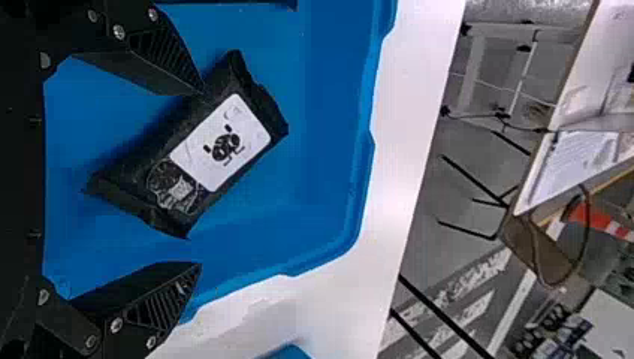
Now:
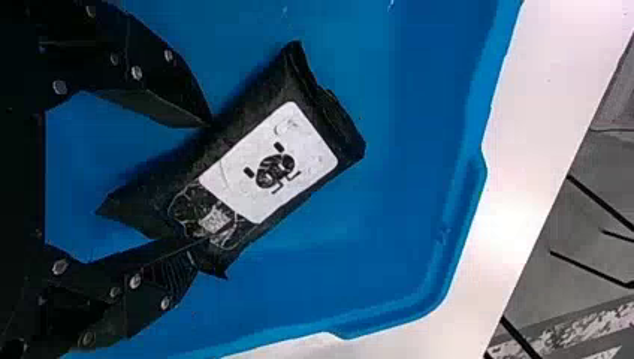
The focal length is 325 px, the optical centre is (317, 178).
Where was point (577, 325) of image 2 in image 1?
[463, 279]
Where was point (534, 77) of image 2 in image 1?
[400, 78]
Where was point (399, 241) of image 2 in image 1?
[322, 202]
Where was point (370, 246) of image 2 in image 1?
[300, 211]
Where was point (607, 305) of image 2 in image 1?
[481, 259]
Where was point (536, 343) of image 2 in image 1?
[436, 301]
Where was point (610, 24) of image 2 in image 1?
[440, 43]
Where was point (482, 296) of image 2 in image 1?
[385, 248]
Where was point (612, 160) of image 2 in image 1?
[472, 141]
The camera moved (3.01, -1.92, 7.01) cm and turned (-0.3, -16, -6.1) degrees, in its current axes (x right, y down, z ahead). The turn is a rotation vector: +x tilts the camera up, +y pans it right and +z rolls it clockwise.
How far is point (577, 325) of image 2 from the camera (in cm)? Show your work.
Same point in image 1: (463, 279)
Lens distortion: small
Without the rotation = (463, 279) rotated by (0.3, 16, 6.1) degrees = (576, 319)
Parallax in y = 319 - 325 = -6 px, too small to triangulate
Depth: about 253.2 cm
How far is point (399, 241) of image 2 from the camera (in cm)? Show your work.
Same point in image 1: (322, 202)
Lens distortion: small
Without the rotation = (322, 202) rotated by (0.3, 16, 6.1) degrees = (413, 207)
Parallax in y = 207 - 241 = -34 px
Pixels from centre = 207 - 178 = 29 px
Depth = (focal length * move down - pixels from centre * move ahead) / parallax = (325 * (-1.92) - 29 * 7.01) / (-34) = (-624 - 203.29) / (-34) = -827.29 / (-34) = 24.3 cm
